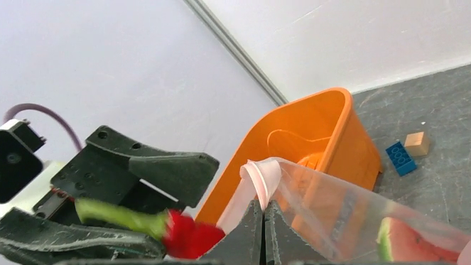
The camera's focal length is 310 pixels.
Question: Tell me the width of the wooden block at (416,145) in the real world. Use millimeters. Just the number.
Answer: 44

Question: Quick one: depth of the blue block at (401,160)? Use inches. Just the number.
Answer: 21.0

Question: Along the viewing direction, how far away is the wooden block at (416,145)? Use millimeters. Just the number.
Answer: 519

